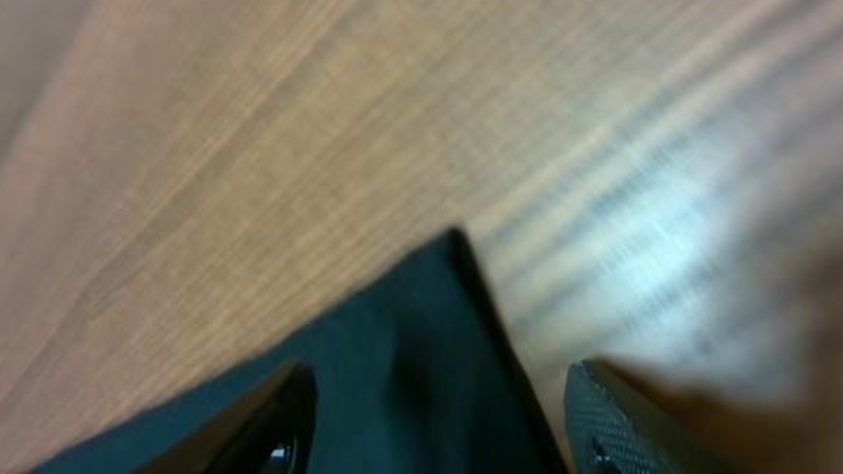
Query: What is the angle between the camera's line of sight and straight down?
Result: approximately 35 degrees
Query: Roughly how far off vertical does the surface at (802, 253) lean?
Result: approximately 90 degrees
